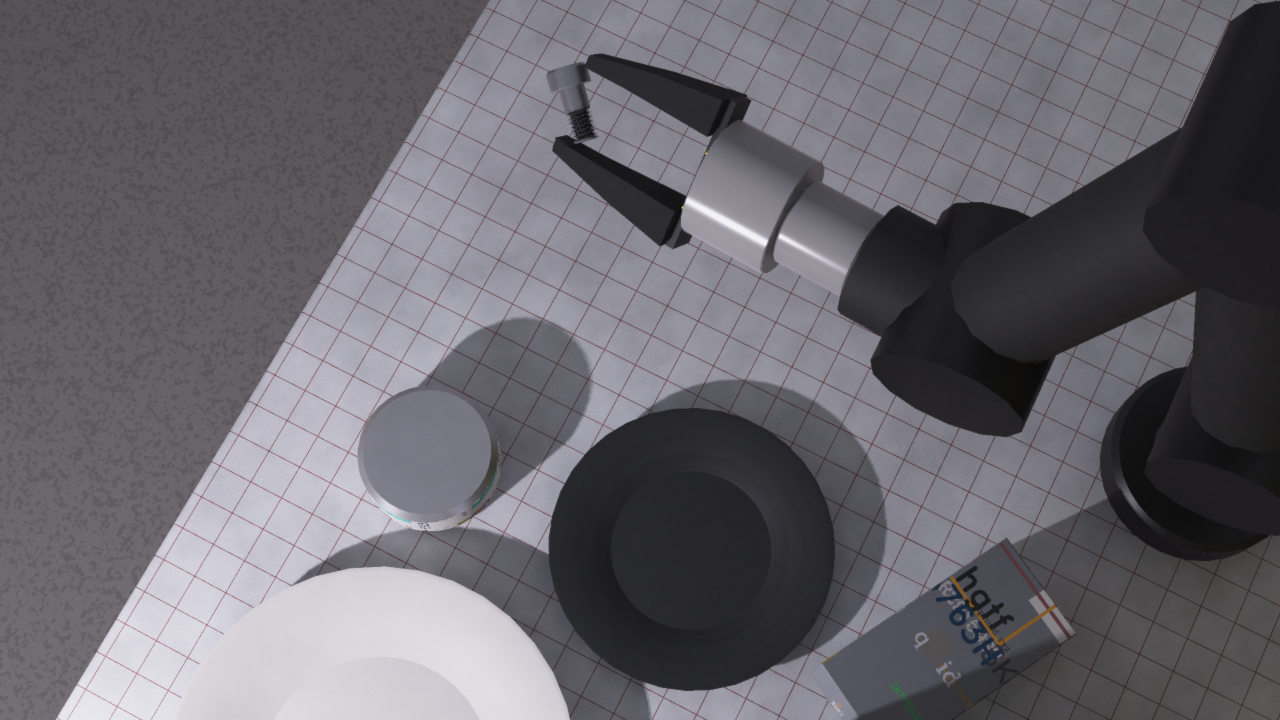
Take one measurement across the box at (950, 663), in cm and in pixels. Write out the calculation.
Real size ≈ 6.7 cm
Endpoints: (909, 603), (976, 702)
Apparent size = √((976 − 909)² + (702 − 603)²) = 120 px
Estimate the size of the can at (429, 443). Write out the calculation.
Real size ≈ 8.8 cm
Endpoints: (429, 386), (429, 530)
Apparent size = 530 − 386 = 144 px
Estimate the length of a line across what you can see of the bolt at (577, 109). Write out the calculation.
Real size ≈ 4.4 cm
Endpoints: (565, 66), (586, 140)
Apparent size = √((586 − 565)² + (140 − 66)²) = 77 px
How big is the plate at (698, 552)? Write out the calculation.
Real size ≈ 17.2 cm
Endpoints: (564, 485), (819, 613)
Apparent size = √((819 − 564)² + (613 − 485)²) = 285 px
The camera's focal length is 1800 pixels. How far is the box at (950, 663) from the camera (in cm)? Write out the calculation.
Distance = focal length × real size / apparent size = 1800 × 6.7 / 120 = 100.5 cm
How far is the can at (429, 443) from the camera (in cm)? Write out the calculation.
Distance = focal length × real size / apparent size = 1800 × 8.8 / 144 = 110.0 cm
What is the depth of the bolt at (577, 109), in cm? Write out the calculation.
Distance = focal length × real size / apparent size = 1800 × 4.4 / 77 = 102.9 cm
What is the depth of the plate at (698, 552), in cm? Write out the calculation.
Distance = focal length × real size / apparent size = 1800 × 17.2 / 285 = 108.6 cm
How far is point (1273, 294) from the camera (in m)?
0.75
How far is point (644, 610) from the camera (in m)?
1.08
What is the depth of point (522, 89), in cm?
118.7
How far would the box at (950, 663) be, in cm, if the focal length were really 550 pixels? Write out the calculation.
Distance = focal length × real size / apparent size = 550 × 6.7 / 120 = 30.7 cm
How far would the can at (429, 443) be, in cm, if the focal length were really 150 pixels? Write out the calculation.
Distance = focal length × real size / apparent size = 150 × 8.8 / 144 = 9.2 cm
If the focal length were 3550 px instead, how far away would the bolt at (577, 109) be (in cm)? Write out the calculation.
Distance = focal length × real size / apparent size = 3550 × 4.4 / 77 = 202.9 cm
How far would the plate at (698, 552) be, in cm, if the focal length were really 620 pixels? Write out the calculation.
Distance = focal length × real size / apparent size = 620 × 17.2 / 285 = 37.4 cm
